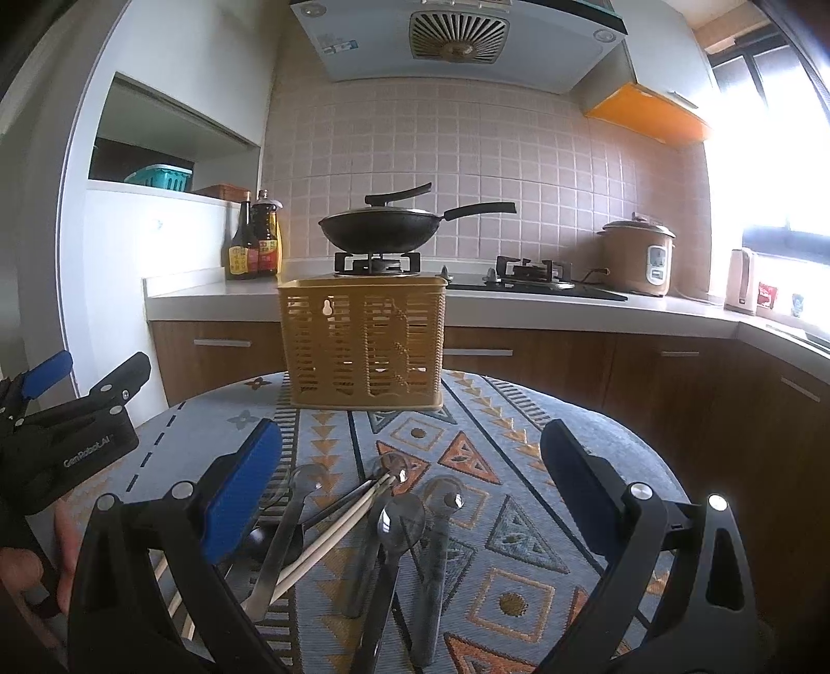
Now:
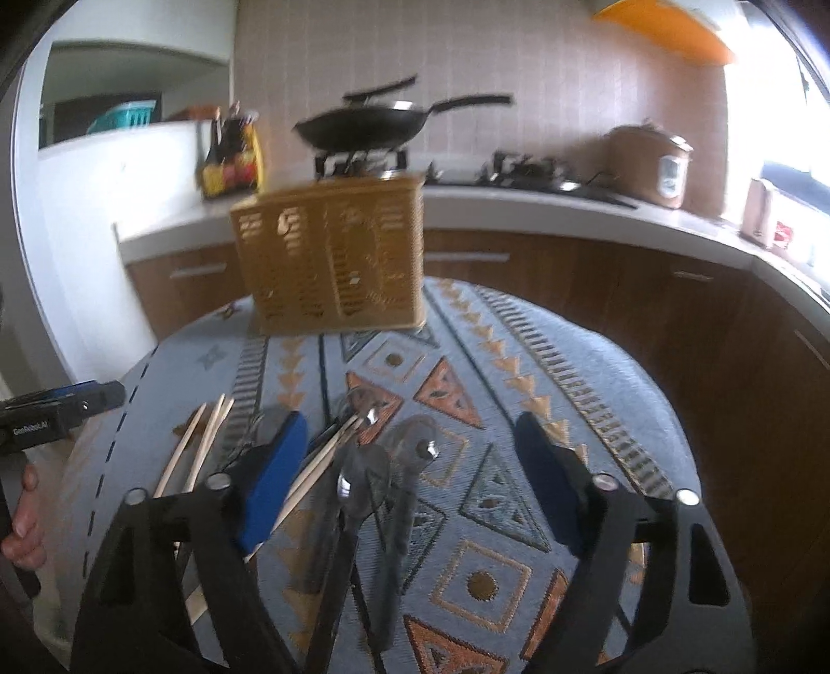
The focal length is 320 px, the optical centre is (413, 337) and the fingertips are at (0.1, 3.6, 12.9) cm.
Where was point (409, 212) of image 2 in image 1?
[434, 307]
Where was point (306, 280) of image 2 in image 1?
[342, 359]
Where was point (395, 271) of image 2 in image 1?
[419, 359]
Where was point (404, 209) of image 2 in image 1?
[430, 304]
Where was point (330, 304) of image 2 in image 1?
[360, 383]
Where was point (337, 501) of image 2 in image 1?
[376, 541]
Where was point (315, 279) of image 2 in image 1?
[350, 360]
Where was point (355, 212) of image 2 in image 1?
[390, 304]
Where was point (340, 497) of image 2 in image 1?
[380, 535]
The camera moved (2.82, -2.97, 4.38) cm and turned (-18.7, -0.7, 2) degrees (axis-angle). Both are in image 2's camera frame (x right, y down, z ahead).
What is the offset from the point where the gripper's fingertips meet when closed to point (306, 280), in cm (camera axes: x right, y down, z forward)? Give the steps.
In image 1: (342, 359)
Lens distortion: too large to triangulate
Depth by eye ≈ 29.3 cm
Right of the camera ≈ -10.3 cm
Down from the camera ≈ -5.5 cm
Offset = (right, down, depth) - fingertips = (-10.3, -5.5, 29.3) - (0.1, 3.6, 12.9) = (-10.4, -9.1, 16.4) cm
Between the fingers? no
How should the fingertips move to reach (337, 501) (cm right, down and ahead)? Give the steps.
In image 1: (376, 541)
Lens distortion: too large to triangulate
Depth by eye ≈ 17.9 cm
Right of the camera ≈ -4.8 cm
Down from the camera ≈ 10.4 cm
Offset = (right, down, depth) - fingertips = (-4.8, 10.4, 17.9) - (0.1, 3.6, 12.9) = (-4.9, 6.8, 5.0) cm
Between the fingers? no
